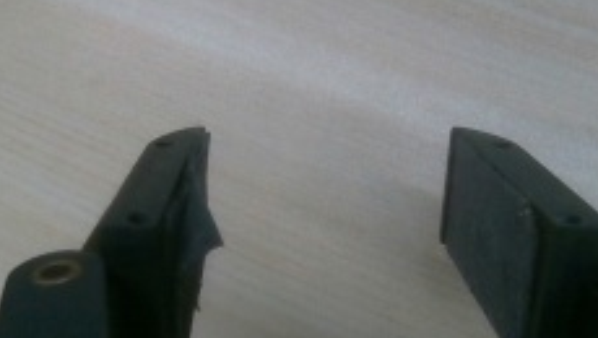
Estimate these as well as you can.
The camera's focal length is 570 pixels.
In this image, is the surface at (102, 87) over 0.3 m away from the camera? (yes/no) no
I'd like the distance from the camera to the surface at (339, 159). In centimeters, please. 13.4 cm
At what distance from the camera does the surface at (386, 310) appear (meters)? 0.127 m
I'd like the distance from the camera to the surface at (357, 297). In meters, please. 0.128 m
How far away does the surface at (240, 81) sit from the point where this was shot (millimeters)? 140 mm
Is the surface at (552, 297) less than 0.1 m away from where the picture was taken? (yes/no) yes
